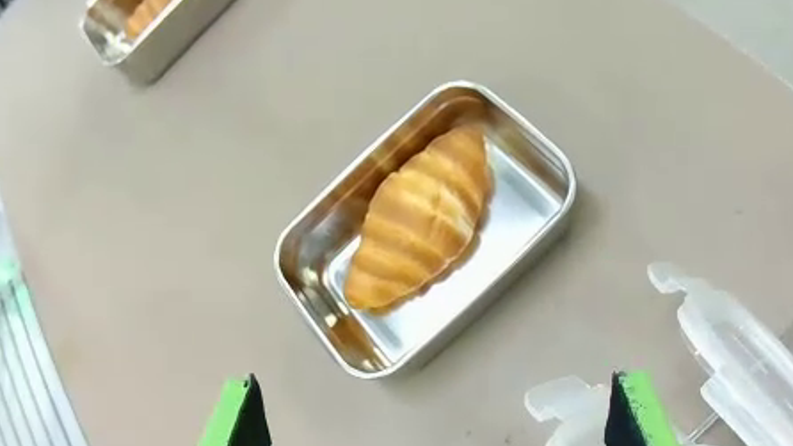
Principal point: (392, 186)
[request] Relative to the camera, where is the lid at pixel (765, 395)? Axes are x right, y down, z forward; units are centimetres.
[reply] (13.6, 7.5, 19.9)
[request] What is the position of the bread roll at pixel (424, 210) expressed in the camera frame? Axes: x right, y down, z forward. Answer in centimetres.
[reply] (2.1, 1.3, 40.7)
